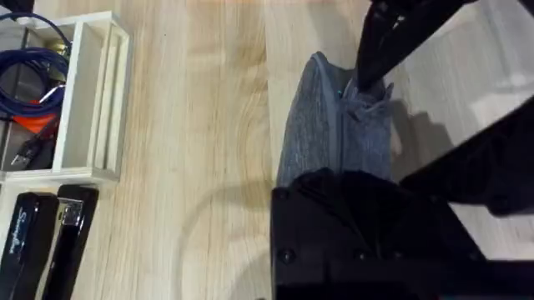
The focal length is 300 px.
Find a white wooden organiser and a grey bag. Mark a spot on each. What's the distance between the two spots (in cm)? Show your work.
White wooden organiser: pixel (88, 154), depth ~ 32.0 cm
Grey bag: pixel (338, 132), depth ~ 21.8 cm
Difference across the image ~ 23.9 cm
Depth difference = 32.0 - 21.8 = 10.2 cm
Total distance = sqrt(difference across the image**2 + depth difference**2) = sqrt(23.9**2 + 10.2**2) = 26.0 cm
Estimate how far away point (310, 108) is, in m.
0.230
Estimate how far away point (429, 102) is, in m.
0.286
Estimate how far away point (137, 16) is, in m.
0.374
